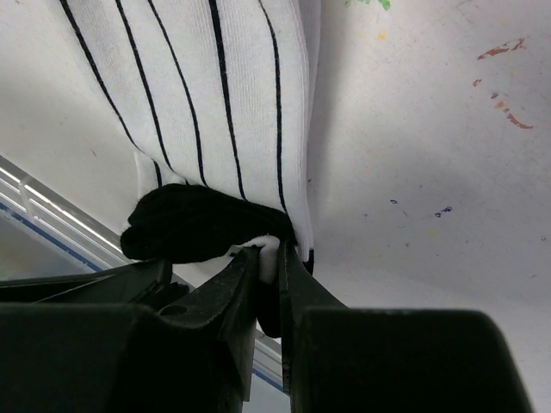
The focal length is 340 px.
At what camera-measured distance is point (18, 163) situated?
8.81 inches

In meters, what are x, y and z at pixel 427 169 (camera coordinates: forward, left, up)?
(0.104, -0.045, 0.011)

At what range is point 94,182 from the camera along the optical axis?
0.650 feet

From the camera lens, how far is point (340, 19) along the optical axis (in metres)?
0.084

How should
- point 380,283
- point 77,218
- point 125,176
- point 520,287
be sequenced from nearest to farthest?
point 520,287 → point 380,283 → point 125,176 → point 77,218

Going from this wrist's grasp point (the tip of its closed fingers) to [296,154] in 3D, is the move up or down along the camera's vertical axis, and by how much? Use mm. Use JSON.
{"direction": "up", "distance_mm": 35}

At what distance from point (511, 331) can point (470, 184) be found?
81 mm

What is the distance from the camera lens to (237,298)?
8.3cm

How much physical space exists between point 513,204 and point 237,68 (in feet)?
0.301

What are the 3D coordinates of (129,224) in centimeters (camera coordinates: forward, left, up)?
(14.4, 6.5, -0.8)

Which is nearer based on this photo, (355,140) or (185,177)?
(355,140)

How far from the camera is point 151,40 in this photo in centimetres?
10.2

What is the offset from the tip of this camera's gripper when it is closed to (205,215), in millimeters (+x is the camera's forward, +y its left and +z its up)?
(-10, 27, 14)

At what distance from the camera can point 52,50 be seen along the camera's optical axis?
0.135 m

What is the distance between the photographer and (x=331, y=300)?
0.080 metres

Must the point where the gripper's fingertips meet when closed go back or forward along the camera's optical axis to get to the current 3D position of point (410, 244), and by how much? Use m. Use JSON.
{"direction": "back", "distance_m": 0.020}

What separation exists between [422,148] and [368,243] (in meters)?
0.050

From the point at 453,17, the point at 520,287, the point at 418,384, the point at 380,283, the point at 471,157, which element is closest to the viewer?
the point at 418,384

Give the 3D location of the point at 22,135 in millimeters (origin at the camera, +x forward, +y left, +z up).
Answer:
(194, 151, 40)

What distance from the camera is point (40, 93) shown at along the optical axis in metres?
0.159

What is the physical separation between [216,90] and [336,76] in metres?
0.038

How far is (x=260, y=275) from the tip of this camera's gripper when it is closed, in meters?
0.024

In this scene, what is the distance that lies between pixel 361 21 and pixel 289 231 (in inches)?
3.12

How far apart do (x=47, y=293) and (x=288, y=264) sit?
9.3cm

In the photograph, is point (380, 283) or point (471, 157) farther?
point (380, 283)

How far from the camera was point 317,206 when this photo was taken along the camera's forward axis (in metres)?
0.135
